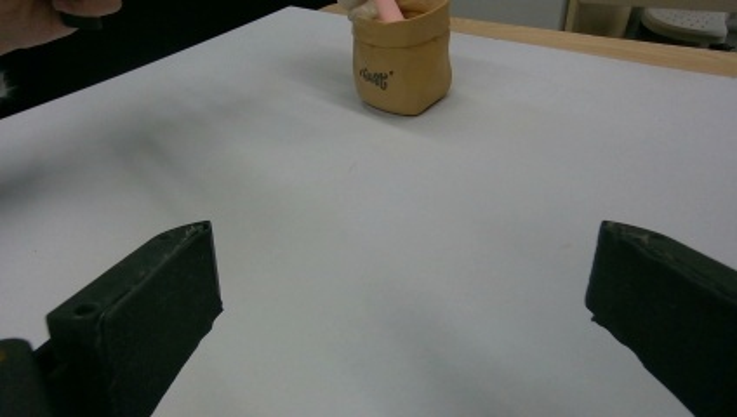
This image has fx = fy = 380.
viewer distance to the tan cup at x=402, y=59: 28 centimetres
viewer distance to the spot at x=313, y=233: 23 centimetres
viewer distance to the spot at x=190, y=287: 8 centimetres
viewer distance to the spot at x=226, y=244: 24 centimetres
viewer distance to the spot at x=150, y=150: 35 centimetres
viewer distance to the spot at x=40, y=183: 34 centimetres
